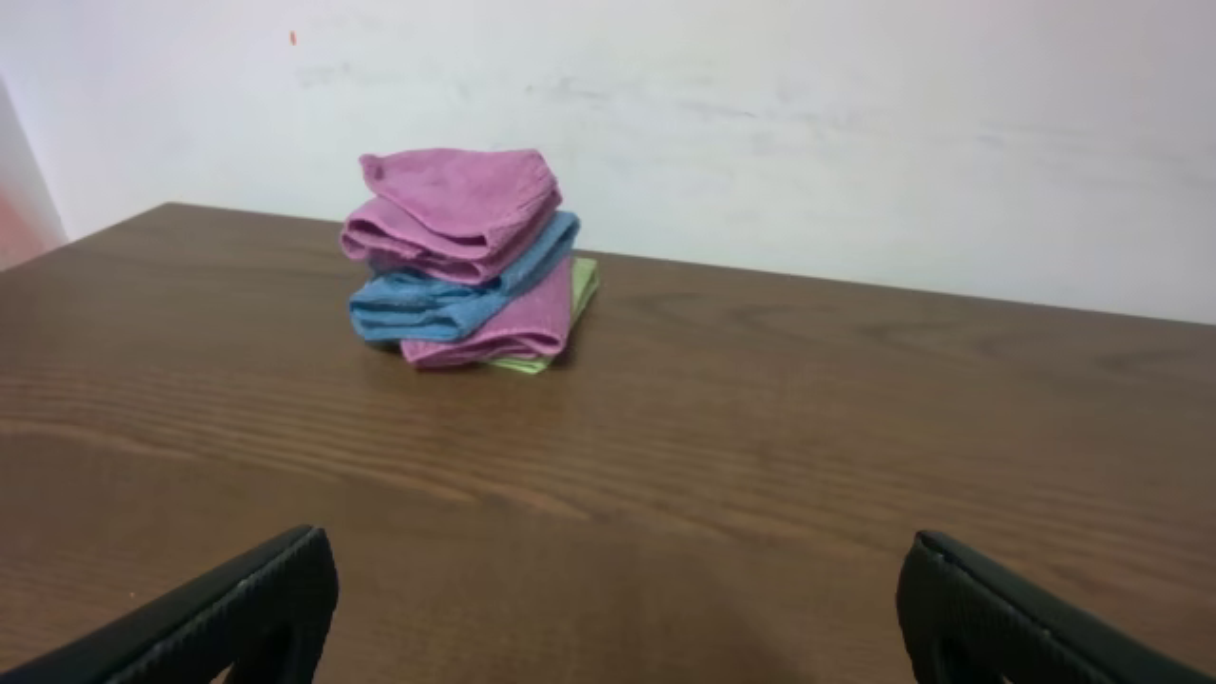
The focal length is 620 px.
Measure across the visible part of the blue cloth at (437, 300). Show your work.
Actual size ≈ 15.8 cm
Opposite edges: (356, 328), (565, 257)
Apparent size = √((565 − 356)² + (328 − 257)²) = 221 px
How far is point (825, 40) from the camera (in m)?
0.544
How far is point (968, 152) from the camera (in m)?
0.566
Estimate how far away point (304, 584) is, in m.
0.087
